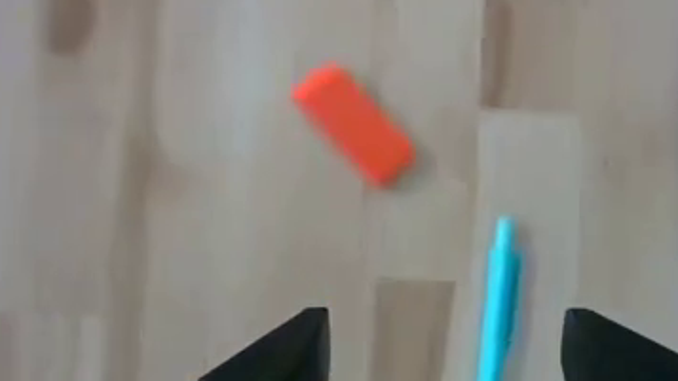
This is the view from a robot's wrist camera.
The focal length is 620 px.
Please tell me the depth of the orange-red eraser at (x=356, y=126) as seen from the camera.
about 23.6 centimeters

depth from camera for point (x=403, y=201)
about 23.9 centimeters

Need depth of point (x=78, y=287) from the camera.
about 22.5 centimeters

Please compute the straight-line distance between the orange-red eraser at (x=356, y=126) and the light blue pencil at (x=490, y=359).
about 10.3 centimeters

